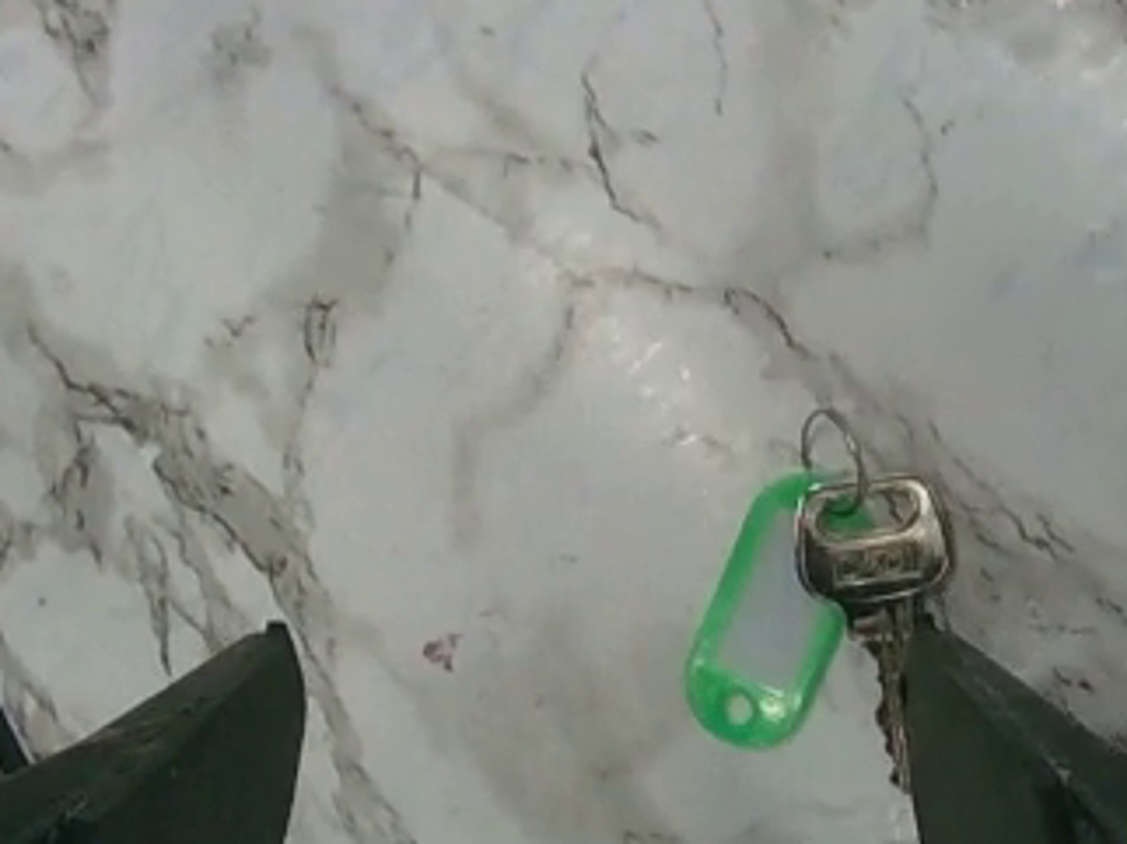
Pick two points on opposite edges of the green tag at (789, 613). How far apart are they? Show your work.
Actual span ≈ 2.3 cm
Opposite edges: (720, 584), (842, 636)
Span in the image = sqrt((842 - 720)^2 + (636 - 584)^2) = 133 px
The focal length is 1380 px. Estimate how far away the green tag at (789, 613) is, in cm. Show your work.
Distance = focal length * actual span / span in the image = 1380 * 2.3 / 133 = 23.9 cm
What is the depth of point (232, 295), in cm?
28.3
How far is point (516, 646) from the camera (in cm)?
25.7
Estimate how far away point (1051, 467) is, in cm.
21.7
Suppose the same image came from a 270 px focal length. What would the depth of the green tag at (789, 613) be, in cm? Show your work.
Distance = focal length * actual span / span in the image = 270 * 2.3 / 133 = 4.7 cm
